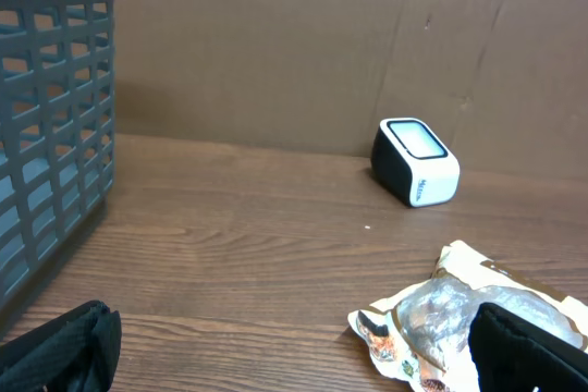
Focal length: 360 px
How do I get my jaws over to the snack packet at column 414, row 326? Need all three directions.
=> right 10.6cm; down 14.5cm; forward 13.8cm
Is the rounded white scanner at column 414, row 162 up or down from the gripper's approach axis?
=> down
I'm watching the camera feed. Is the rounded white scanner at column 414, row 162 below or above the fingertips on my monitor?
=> above
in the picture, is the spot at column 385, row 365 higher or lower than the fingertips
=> lower
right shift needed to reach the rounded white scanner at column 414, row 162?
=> yep
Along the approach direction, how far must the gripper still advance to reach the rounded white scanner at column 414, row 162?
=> roughly 37.4cm
